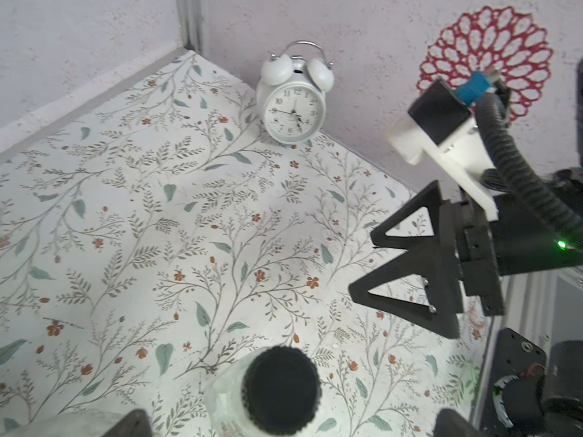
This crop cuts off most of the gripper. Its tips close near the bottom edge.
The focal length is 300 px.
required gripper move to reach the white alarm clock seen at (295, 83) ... 2 millimeters left, then 99 millimeters up, then 431 millimeters forward
